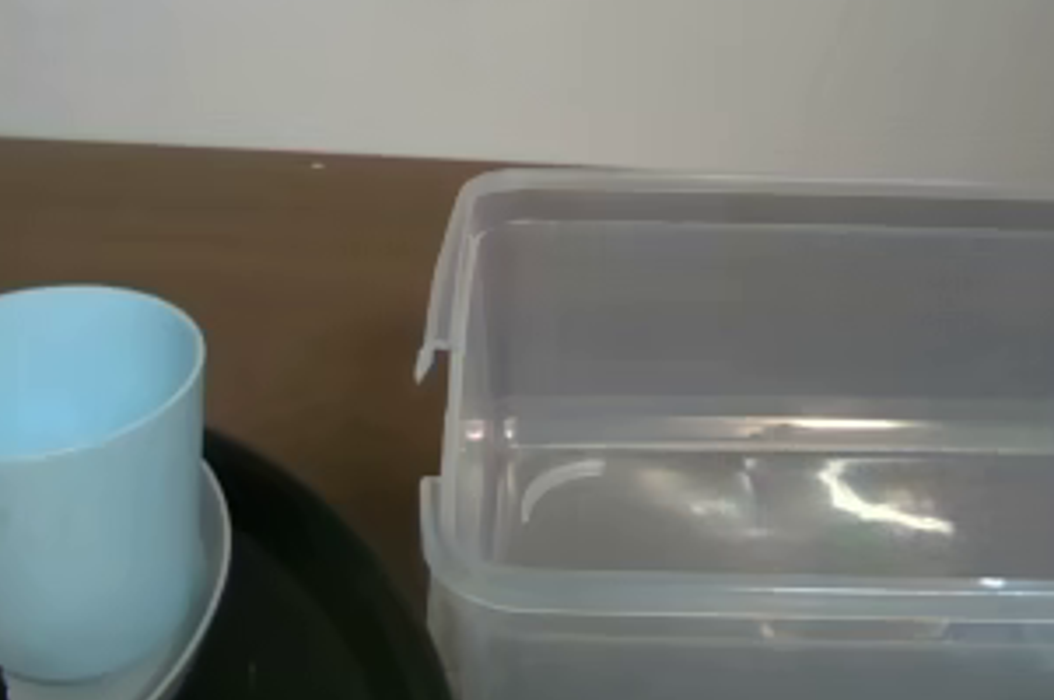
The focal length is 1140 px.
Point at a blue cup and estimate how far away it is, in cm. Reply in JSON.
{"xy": [33, 397], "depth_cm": 29.9}
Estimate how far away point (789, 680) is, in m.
0.21
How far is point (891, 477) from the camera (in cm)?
39.0
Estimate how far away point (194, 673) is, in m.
0.30
